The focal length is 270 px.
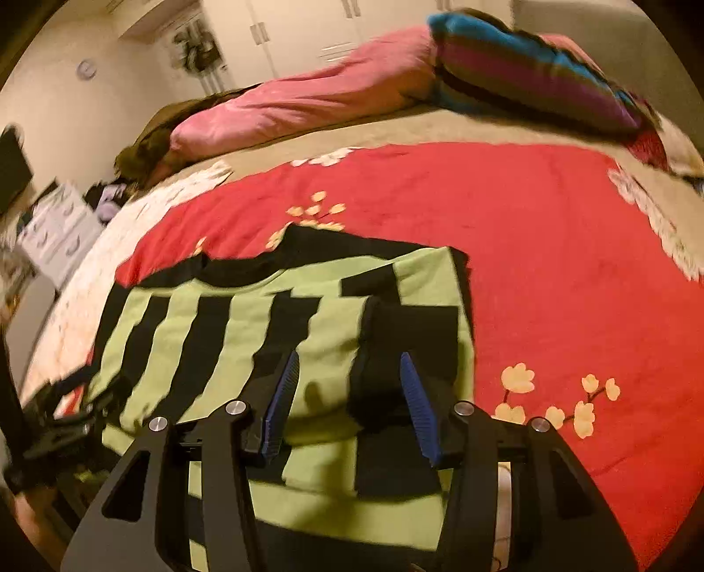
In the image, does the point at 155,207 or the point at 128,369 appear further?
the point at 155,207

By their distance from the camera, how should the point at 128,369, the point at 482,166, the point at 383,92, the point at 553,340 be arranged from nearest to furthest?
the point at 553,340, the point at 128,369, the point at 482,166, the point at 383,92

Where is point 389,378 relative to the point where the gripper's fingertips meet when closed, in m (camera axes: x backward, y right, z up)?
(-0.001, 0.019, -0.009)

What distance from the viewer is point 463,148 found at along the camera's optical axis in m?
0.335

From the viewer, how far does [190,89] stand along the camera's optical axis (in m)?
2.100

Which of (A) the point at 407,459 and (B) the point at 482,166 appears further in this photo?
(B) the point at 482,166

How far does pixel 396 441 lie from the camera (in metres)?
0.131

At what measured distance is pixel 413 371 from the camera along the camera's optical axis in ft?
0.327

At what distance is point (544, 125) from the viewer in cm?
39.6

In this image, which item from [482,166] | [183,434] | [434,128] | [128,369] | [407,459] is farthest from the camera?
[434,128]

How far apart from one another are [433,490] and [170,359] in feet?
0.754

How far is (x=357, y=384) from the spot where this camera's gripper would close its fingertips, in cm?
1.3

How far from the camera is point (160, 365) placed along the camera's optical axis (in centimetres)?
19.7

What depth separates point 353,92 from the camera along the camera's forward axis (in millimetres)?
516

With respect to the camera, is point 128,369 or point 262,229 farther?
point 262,229

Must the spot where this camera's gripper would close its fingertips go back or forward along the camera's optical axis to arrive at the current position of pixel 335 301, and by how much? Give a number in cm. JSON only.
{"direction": "forward", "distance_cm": 5.5}

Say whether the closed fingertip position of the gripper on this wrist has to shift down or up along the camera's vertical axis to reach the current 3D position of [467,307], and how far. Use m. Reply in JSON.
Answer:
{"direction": "up", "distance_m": 0.024}

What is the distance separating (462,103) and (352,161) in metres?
0.389

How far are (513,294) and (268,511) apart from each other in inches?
8.93

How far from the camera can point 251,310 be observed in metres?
0.211

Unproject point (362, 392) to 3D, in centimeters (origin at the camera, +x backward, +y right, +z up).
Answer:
(-13.2, 0.7, -5.3)

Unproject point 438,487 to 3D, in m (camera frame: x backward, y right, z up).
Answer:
(-0.100, 0.043, -0.096)

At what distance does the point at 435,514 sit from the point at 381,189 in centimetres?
31.0

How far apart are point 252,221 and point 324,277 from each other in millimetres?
165

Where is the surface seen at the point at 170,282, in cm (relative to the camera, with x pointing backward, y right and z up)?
(-28.3, -22.3, 0.9)

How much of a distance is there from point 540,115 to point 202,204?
2.326ft

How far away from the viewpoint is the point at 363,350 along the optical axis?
0.142 metres
